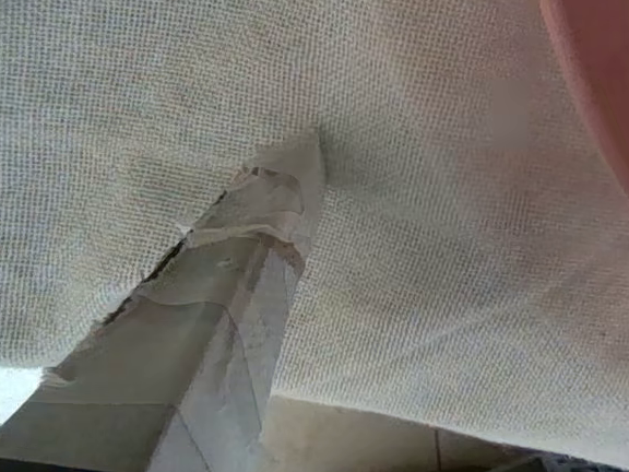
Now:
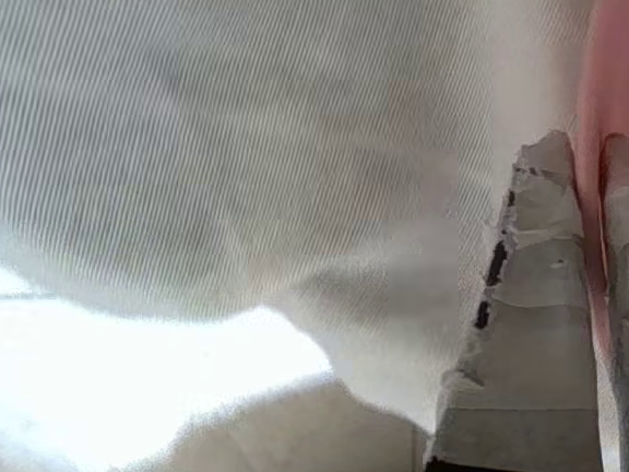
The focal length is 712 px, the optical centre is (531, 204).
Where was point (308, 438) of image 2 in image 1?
[326, 423]
